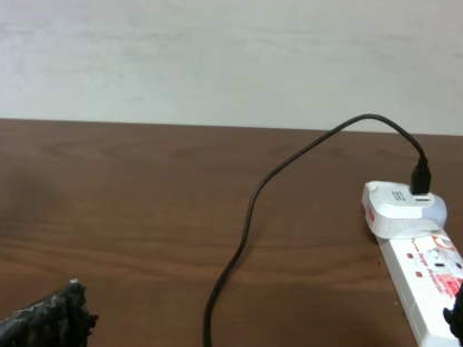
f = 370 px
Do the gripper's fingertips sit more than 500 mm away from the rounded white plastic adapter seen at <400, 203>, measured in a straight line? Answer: Nope
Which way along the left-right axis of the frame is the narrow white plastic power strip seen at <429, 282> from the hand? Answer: right
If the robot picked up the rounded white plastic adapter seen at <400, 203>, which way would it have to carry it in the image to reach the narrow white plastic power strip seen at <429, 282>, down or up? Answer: down
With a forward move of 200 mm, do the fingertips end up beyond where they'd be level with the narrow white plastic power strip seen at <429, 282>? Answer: Yep
